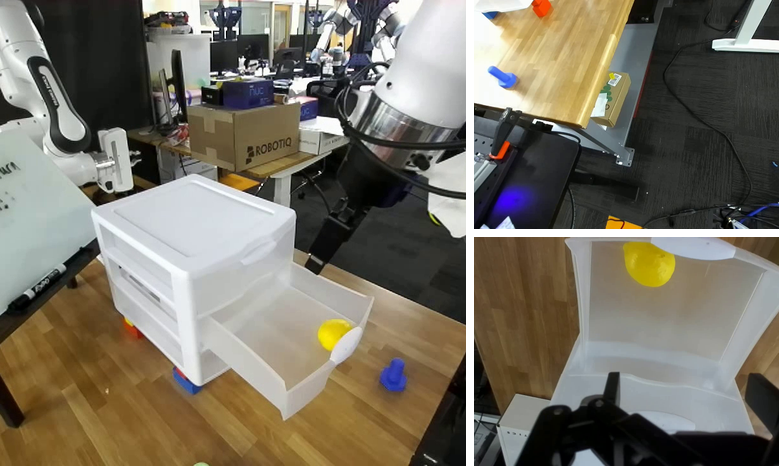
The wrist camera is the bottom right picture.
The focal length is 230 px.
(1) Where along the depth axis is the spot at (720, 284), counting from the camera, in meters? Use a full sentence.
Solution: The spot at (720, 284) appears at a camera distance of 0.317 m.
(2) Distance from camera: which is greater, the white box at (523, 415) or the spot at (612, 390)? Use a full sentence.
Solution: Between the white box at (523, 415) and the spot at (612, 390), the more distant from the lens is the white box at (523, 415).
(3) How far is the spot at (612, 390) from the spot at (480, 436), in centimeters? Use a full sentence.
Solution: From the spot at (612, 390) to the spot at (480, 436) it is 242.8 cm.
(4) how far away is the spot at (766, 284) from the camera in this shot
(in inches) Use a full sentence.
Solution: In this image, the depth of the spot at (766, 284) is roughly 11.2 in.
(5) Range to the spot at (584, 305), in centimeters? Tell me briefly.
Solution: The spot at (584, 305) sits 31.5 cm from the camera.
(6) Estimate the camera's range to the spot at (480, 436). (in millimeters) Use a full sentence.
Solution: The camera sees the spot at (480, 436) at a depth of 2091 mm.
